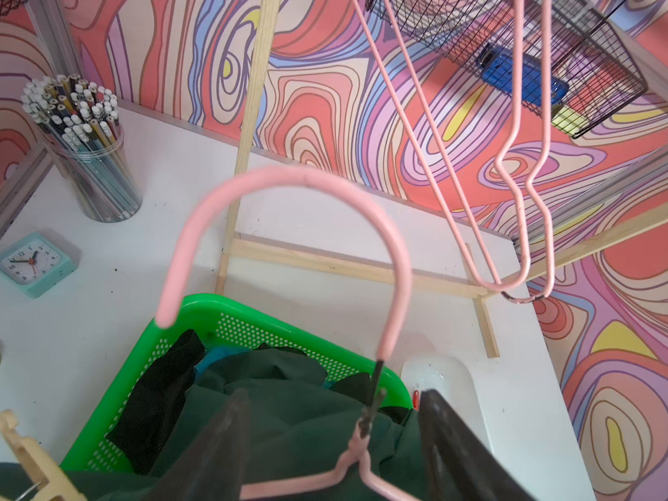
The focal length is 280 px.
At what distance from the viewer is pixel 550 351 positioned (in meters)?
0.782

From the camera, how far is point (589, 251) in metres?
0.496

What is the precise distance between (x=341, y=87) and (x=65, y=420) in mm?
633

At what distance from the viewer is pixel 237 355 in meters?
0.358

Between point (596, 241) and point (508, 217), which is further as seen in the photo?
point (508, 217)

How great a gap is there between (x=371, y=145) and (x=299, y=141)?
0.168m

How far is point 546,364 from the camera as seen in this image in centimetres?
70.6

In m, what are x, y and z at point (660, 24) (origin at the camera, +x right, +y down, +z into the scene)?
(0.522, -0.339, 0.444)

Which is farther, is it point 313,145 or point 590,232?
point 590,232

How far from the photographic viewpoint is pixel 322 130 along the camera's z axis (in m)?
0.627

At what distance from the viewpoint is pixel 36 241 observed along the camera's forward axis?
377 mm

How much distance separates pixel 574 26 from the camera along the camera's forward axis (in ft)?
1.393

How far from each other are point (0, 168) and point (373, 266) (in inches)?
25.10

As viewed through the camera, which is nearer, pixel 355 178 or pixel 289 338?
pixel 289 338

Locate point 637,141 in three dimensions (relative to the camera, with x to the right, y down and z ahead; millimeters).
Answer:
(681, -230, 627)

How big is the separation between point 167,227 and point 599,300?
0.985 metres

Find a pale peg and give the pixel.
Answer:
(27,460)

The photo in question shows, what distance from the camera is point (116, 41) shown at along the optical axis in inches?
19.00

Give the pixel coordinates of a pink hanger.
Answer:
(290, 178)

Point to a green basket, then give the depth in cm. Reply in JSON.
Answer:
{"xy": [208, 306], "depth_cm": 36.9}
